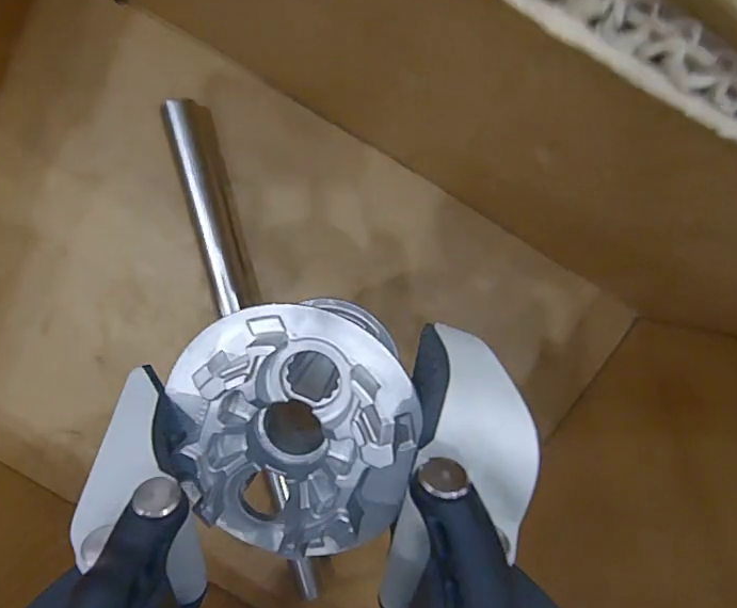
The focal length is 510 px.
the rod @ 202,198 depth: 0.208 m.
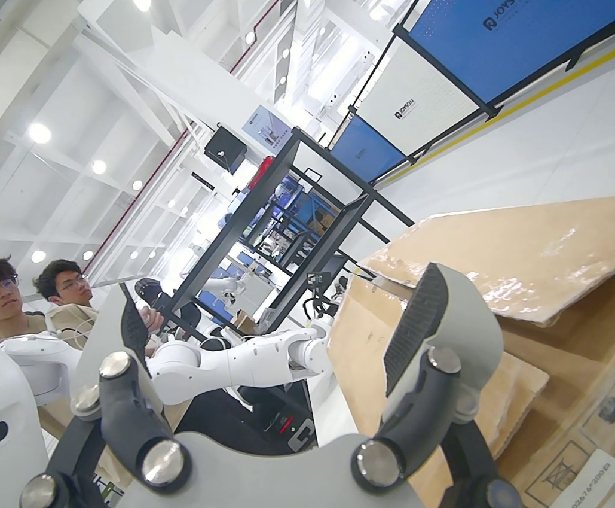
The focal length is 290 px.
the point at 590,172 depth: 1.289 m.
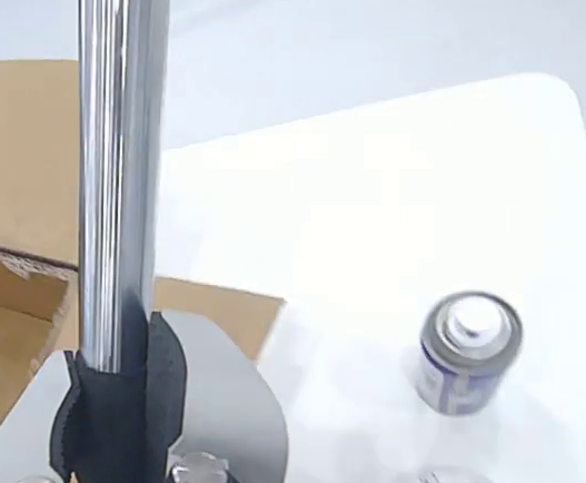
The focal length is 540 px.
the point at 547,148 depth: 0.447 m.
